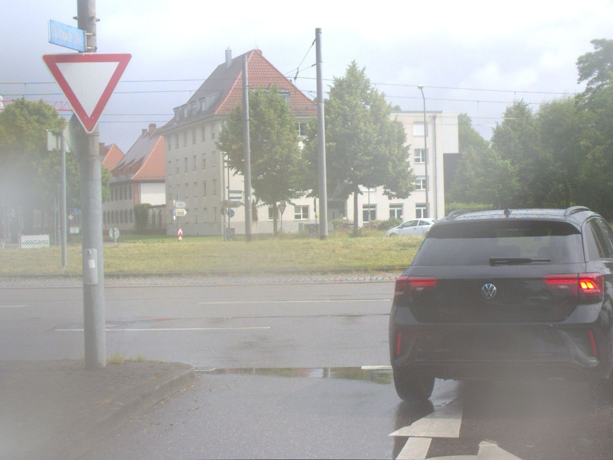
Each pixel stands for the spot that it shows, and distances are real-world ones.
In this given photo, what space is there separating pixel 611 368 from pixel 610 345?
17cm

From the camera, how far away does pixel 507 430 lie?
30.9 feet

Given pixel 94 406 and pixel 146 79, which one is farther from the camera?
pixel 146 79

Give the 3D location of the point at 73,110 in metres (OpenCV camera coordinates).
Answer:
(-2.20, -1.12, 12.39)

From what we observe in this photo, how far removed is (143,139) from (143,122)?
0.16m

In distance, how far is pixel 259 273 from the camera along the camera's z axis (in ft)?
91.4

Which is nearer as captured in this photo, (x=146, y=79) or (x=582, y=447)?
(x=582, y=447)

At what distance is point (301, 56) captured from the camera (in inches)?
474

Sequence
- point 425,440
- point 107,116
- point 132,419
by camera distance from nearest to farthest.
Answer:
point 425,440 < point 132,419 < point 107,116

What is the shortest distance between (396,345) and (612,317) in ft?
5.15

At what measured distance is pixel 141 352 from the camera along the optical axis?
12.1 m

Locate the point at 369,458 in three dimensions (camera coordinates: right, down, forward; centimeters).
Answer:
(47, 168, 976)

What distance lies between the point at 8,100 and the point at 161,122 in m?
1.39

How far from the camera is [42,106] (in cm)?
1200

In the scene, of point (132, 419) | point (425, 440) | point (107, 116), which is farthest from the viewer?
point (107, 116)

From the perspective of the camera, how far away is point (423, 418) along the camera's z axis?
961 centimetres

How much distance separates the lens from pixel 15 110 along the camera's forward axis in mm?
11969

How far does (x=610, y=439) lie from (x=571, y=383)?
49cm

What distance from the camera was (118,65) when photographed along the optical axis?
1206 cm

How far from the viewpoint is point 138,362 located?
42.1 feet

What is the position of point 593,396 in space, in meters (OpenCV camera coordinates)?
(2.04, 1.18, 9.35)

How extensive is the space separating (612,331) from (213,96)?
452 centimetres

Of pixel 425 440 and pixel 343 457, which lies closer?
pixel 425 440
